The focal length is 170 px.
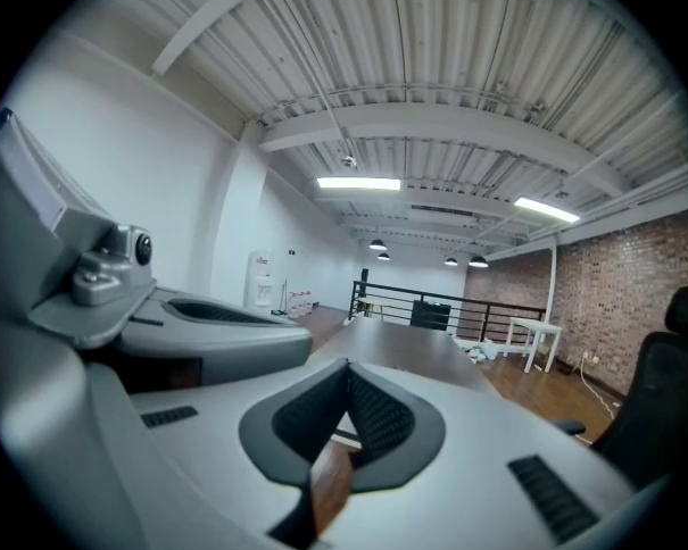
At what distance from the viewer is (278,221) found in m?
3.029

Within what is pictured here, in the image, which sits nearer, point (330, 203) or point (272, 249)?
point (272, 249)

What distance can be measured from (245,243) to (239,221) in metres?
0.323

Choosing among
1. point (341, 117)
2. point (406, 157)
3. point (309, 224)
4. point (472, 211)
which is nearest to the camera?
point (341, 117)

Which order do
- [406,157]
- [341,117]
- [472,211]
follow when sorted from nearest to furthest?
[341,117]
[406,157]
[472,211]

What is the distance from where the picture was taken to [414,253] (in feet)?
19.273

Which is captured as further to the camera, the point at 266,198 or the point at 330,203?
the point at 330,203

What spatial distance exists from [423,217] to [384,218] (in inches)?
62.44

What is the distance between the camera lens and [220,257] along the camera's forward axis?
71.17 inches

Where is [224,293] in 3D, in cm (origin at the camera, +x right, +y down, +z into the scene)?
(-153.9, 24.8, 195.3)

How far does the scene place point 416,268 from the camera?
5824mm

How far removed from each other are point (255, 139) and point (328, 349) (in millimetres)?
2716

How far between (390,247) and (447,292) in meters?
2.633

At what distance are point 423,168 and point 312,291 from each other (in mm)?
3830

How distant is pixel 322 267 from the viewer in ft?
16.367

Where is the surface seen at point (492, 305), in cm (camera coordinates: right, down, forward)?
(300.2, 62.8, 277.3)

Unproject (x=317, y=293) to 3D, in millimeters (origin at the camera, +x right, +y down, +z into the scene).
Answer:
(-762, 548, 4934)

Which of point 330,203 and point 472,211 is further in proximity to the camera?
point 330,203

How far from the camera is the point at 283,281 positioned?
3.475m

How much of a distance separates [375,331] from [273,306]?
8.634ft

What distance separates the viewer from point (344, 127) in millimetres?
1497

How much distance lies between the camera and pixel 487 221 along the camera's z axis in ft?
10.593

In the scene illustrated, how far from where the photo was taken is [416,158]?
2.225 metres
